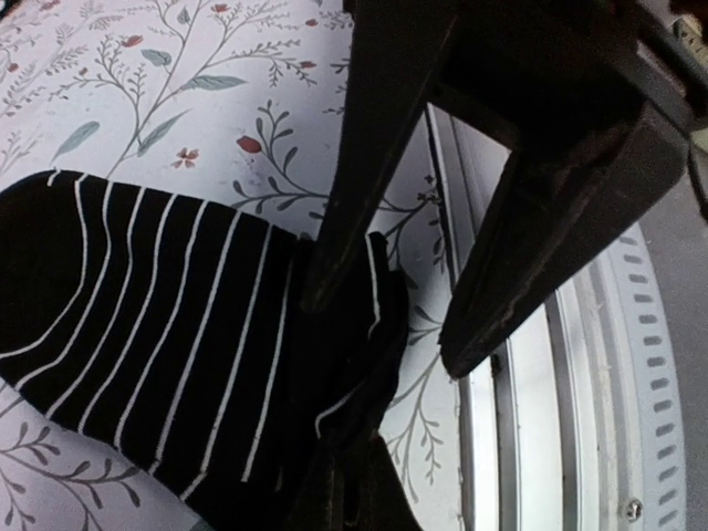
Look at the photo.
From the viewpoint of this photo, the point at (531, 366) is 125 millimetres away.
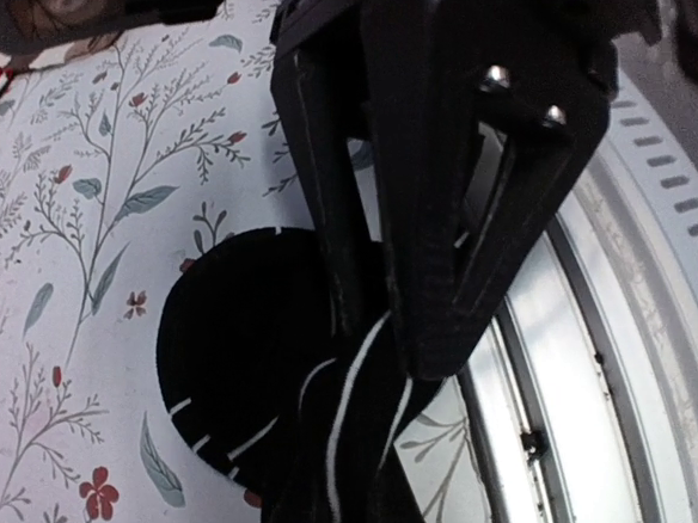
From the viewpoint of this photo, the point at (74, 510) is 100 millimetres away.
